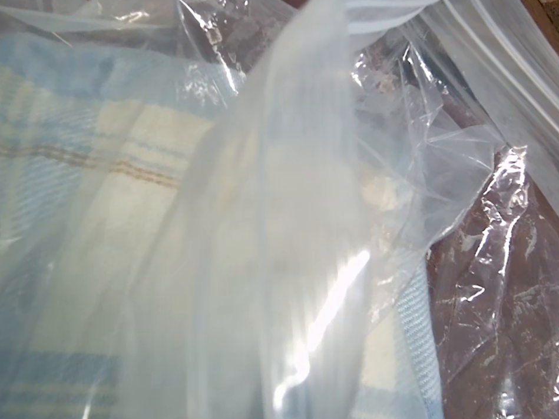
The z-distance from the camera to the spot at x=474, y=343 is 25.4 centimetres.
The camera is separated from the spot at x=510, y=415 by 24.5 centimetres.
The spot at x=472, y=398 has a depth from the camera of 24.0 centimetres.
The distance between the lens and the spot at x=467, y=353 is 25.0 centimetres.
The estimated depth of the spot at x=472, y=239 from the camera is 28.5 centimetres.
